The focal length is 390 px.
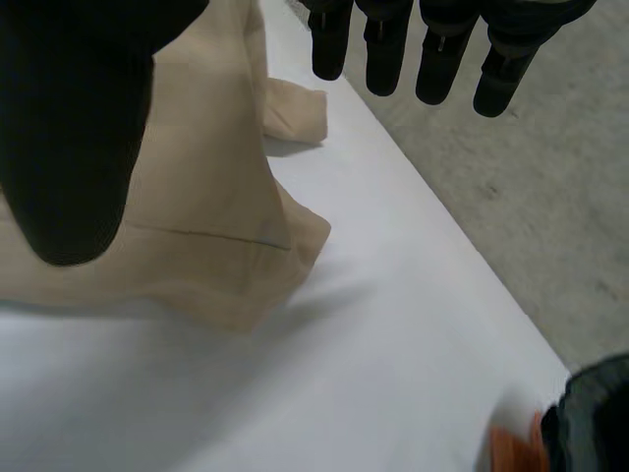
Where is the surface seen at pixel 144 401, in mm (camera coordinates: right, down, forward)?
(-74, 75, 171)

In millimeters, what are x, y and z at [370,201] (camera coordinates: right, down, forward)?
(69, -37, 457)

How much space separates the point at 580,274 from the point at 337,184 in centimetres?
39.2

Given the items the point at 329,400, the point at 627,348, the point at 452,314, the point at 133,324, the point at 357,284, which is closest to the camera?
the point at 133,324

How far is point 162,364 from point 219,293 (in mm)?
53

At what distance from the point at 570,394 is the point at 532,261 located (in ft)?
1.186

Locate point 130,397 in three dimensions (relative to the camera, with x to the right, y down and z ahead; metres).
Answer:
(-0.079, 0.072, 0.168)

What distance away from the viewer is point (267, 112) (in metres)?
0.381

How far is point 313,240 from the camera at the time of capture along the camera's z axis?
31.7 centimetres

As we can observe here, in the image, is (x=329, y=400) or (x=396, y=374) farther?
(x=396, y=374)

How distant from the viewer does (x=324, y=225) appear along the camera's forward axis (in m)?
0.341

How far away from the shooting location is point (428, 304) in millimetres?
396

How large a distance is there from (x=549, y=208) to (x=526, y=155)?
8.6 centimetres

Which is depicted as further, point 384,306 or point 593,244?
point 593,244

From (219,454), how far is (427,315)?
0.258 m

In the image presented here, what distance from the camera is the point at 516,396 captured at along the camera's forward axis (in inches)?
15.72

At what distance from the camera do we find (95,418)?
156 mm

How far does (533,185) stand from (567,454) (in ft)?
1.441

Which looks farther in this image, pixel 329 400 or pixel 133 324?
pixel 329 400

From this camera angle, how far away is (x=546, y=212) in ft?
1.857

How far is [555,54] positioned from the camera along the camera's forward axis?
54.1cm

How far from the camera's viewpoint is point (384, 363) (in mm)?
293

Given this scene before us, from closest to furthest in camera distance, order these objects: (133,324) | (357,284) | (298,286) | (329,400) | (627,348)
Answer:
(133,324) → (329,400) → (298,286) → (357,284) → (627,348)
